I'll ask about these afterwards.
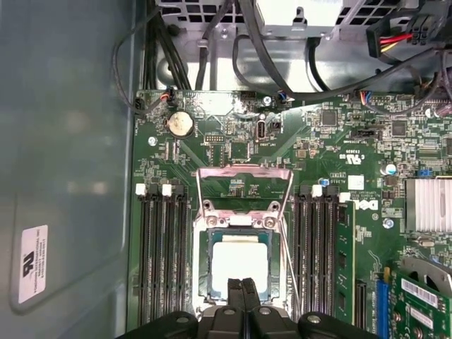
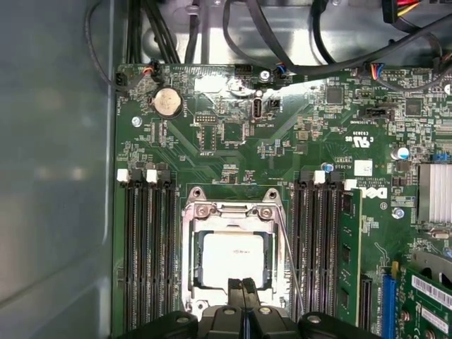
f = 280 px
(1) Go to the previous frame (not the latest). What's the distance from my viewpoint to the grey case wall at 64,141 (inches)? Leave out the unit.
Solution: 5.5
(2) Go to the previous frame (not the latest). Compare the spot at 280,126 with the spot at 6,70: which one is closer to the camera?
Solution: spot at 6,70
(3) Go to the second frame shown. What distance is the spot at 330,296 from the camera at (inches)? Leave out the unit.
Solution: 8.0
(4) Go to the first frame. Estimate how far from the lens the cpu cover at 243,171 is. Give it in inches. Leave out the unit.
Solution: 9.0
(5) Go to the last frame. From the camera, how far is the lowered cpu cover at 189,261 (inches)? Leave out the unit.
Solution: 8.1
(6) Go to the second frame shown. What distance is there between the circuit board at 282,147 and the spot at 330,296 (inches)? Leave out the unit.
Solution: 4.5
